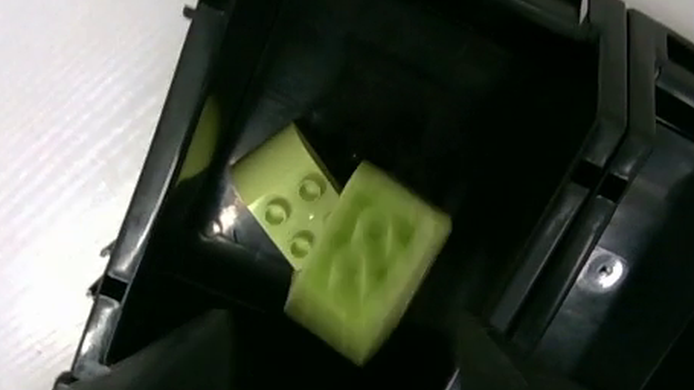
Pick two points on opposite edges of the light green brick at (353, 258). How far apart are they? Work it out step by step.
Real size ≈ 3.8 cm
Edge pixels: (320, 239), (414, 293)
Size in pixels = √((414 - 320)² + (293 - 239)²) = 108 px
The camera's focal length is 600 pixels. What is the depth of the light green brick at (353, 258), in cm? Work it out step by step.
Distance from the camera = focal length · real size / size in pixels = 600 · 3.8 / 108 = 21.1 cm
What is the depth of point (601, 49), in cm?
18.1
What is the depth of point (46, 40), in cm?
22.9
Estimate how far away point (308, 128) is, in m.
0.240
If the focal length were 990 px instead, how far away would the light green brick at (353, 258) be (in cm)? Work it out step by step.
Distance from the camera = focal length · real size / size in pixels = 990 · 3.8 / 108 = 34.8 cm
